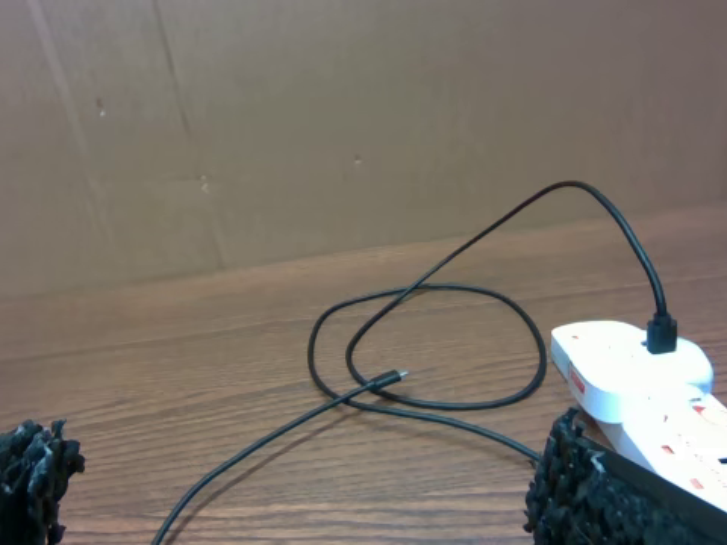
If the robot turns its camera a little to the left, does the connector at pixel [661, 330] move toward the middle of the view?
no
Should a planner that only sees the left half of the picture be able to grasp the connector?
no
